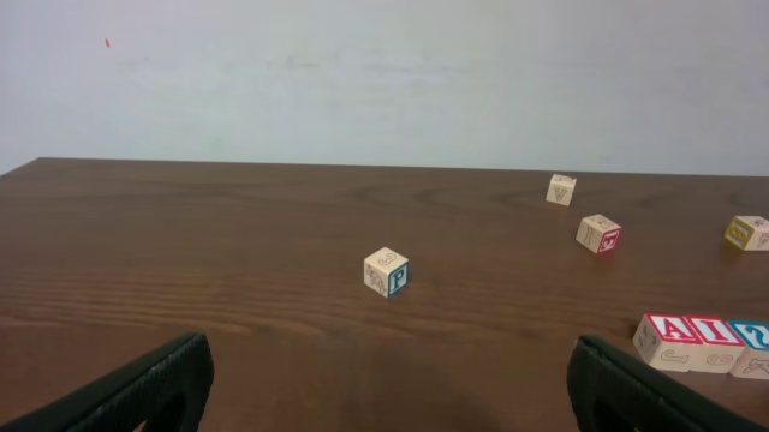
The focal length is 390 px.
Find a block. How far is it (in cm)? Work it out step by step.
Pixel: (386, 265)
Opposite edges: (364, 260), (406, 283)
Size in the image = √((406 − 364)² + (283 − 260)²) = 48 px
Actual size ≈ 4.6 cm
Distance = focal length × actual size ÷ size in the image = 390 × 4.6 ÷ 48 = 37.4 cm
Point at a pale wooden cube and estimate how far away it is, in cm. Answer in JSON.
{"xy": [561, 184], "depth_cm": 50.8}
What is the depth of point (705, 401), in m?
0.063
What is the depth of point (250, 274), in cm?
38.9
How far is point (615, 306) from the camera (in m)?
0.357
